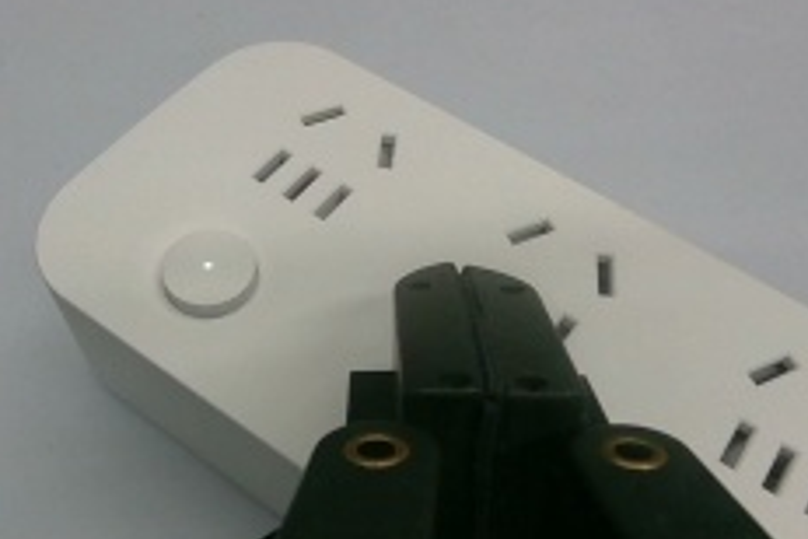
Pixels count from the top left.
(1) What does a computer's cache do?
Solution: It keeps frequently used data close at hand so it can be fetched faster.
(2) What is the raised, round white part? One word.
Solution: Button
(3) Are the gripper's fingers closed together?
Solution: Yes, the two dark fingers are pressed together.
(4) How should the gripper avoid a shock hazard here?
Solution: Keep its fingertips and any metal out of the slots, and touch only the plastic casing or the button.
(5) Width of the round switch button at (208, 271) please. In mm, please.
Solution: 14 mm
